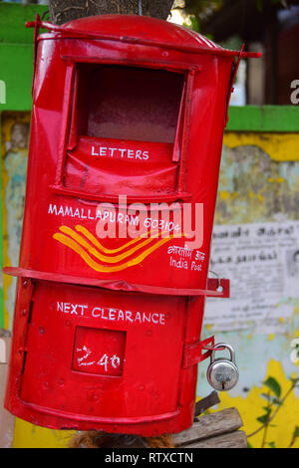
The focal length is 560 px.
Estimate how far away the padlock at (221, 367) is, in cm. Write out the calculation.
Opposite edges: (222, 343), (222, 391)
True size ≈ 17.7 cm
Size in pixels = 391 - 343 = 48 px
Depth = focal length * true size / size in pixels = 560 * 17.7 / 48 = 206.5 cm
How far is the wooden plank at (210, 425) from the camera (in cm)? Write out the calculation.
Opposite edges: (172, 438), (245, 437)
True size ≈ 28.2 cm
Size in pixels = sqrt((245 - 172)^2 + (438 - 437)^2) = 73 px
Depth = focal length * true size / size in pixels = 560 * 28.2 / 73 = 216.3 cm
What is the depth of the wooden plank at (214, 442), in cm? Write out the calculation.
Opposite edges: (182, 444), (247, 444)
True size ≈ 24.7 cm
Size in pixels = 247 - 182 = 65 px
Depth = focal length * true size / size in pixels = 560 * 24.7 / 65 = 212.8 cm
